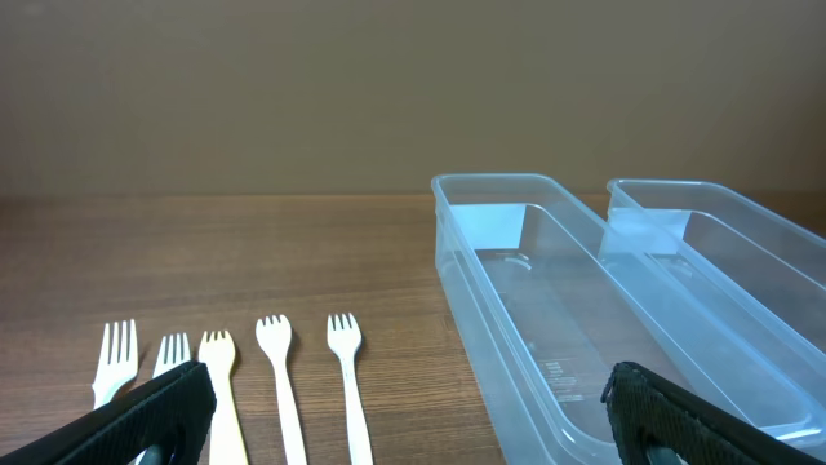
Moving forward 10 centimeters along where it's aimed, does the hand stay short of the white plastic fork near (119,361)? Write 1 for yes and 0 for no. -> 1
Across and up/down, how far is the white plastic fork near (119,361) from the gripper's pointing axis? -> 23.2 centimeters left, 16.1 centimeters down.
